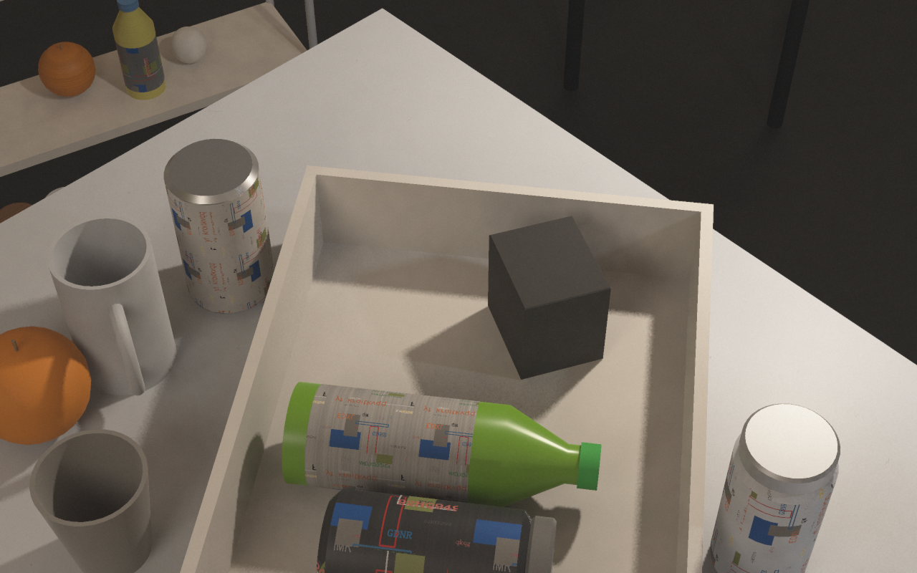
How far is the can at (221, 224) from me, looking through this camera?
It's roughly 979 mm from the lens.
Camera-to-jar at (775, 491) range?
It's 810 mm away.
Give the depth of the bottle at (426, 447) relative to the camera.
Its depth is about 892 mm.
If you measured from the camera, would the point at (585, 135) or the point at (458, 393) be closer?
The point at (458, 393) is the nearer one.
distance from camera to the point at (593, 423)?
Somewhere near 980 mm.
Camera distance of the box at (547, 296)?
Roughly 956 mm.
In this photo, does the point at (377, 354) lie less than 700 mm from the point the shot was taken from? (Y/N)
N.
